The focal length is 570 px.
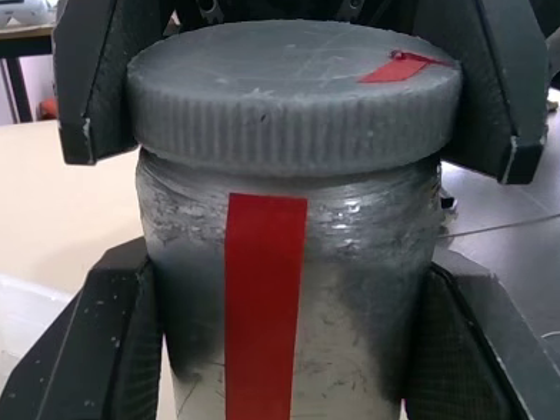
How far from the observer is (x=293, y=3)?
14.1 centimetres

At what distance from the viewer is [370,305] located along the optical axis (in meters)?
0.077

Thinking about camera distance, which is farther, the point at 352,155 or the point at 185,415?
the point at 185,415

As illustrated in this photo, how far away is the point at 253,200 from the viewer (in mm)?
69

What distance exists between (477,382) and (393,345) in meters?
0.017

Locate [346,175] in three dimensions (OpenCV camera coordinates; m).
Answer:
(0.008, -0.004, 0.069)

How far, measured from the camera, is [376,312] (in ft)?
0.254

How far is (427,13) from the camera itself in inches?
4.36

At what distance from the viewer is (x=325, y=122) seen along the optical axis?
65 millimetres

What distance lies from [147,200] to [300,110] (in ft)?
0.090

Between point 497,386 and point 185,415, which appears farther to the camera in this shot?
point 185,415

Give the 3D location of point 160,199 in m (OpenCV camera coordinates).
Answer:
(-0.016, -0.001, 0.076)

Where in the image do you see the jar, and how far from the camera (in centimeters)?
(286, 359), 7.8 centimeters

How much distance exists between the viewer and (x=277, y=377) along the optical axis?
79 mm

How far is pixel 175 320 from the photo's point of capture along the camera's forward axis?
0.270ft

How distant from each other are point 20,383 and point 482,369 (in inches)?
2.11
